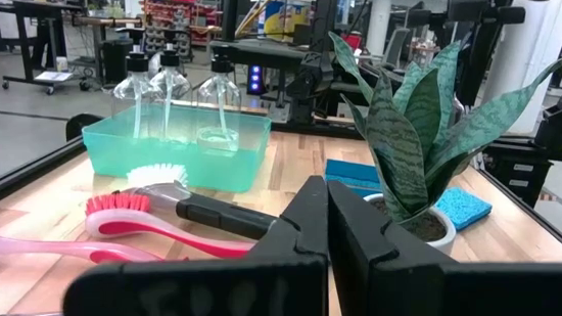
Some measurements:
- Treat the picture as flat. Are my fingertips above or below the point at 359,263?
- above
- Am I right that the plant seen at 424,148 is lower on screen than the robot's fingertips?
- no
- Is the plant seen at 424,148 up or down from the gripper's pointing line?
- down
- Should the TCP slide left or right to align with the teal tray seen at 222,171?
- left
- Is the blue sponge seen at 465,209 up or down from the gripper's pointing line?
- down
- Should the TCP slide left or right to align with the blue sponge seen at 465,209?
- right
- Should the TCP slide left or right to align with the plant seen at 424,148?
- right
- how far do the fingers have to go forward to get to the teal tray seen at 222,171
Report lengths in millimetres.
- 329 mm
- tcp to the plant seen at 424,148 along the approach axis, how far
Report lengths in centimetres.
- 18.2 cm
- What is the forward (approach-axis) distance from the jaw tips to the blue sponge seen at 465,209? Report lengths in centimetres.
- 32.1 cm
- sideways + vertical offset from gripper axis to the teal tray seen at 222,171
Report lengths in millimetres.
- 121 mm left; 154 mm down
